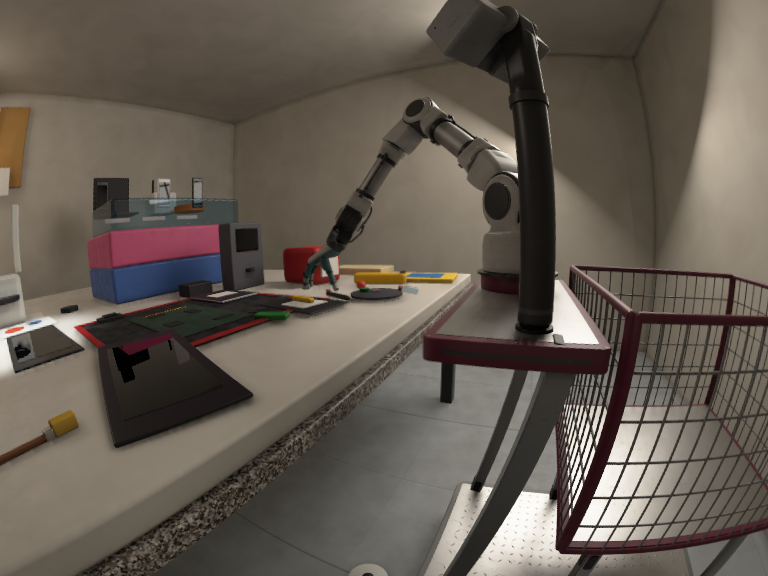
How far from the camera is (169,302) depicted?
1162 mm

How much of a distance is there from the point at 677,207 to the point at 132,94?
15.638 feet

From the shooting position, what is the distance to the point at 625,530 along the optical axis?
0.312 meters

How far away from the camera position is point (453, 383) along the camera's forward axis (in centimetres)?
177.1

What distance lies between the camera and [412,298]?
1.115 m

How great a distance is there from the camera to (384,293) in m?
1.114

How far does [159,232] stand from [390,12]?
2.056m

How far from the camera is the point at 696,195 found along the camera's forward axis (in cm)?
123.6

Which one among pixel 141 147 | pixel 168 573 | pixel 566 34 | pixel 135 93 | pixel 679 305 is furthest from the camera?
pixel 141 147

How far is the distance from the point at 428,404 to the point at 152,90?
12.011ft

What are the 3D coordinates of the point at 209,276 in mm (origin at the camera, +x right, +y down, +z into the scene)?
(-980, -65, 1621)

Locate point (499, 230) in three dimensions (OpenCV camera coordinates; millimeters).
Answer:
(227, -113, 598)

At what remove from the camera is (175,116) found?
109.94 inches

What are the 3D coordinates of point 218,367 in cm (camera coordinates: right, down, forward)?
(-28.9, 13.9, 49.8)

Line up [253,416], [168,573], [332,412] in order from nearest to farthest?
[253,416]
[332,412]
[168,573]

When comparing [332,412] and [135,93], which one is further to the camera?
[135,93]

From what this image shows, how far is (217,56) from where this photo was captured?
6.345 feet

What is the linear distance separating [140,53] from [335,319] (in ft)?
8.868

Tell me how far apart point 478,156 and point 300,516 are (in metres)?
1.274

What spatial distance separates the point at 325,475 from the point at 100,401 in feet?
3.467

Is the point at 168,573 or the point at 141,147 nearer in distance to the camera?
the point at 168,573

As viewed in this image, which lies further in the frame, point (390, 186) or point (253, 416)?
point (390, 186)

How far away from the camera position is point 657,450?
18.50 inches
